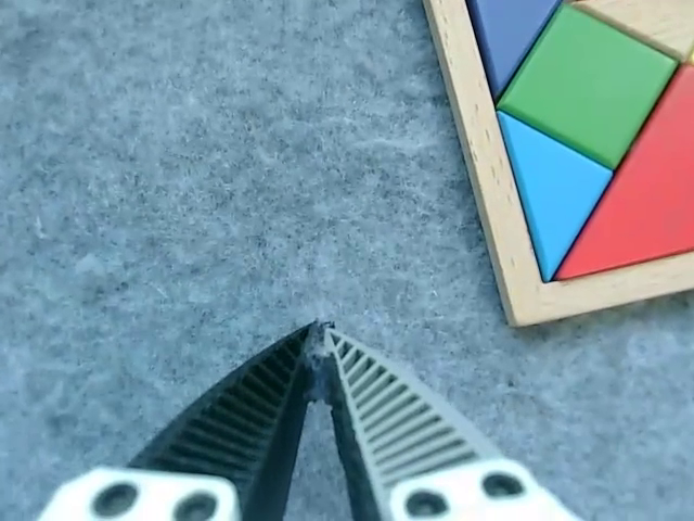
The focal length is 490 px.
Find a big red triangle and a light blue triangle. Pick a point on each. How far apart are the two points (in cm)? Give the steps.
Big red triangle: pixel (642, 221), depth ≈ 12.7 cm
Light blue triangle: pixel (560, 183), depth ≈ 12.9 cm
Offset in the image plane ≈ 2.3 cm
Depth offset = 12.9 - 12.7 = 0.2 cm
Total distance = sqrt(offset in the image plane^2 + depth offset^2) = sqrt(2.3^2 + 0.2^2) = 2.3 cm
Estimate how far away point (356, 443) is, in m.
0.088
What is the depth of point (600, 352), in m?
0.132
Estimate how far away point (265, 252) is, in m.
0.143
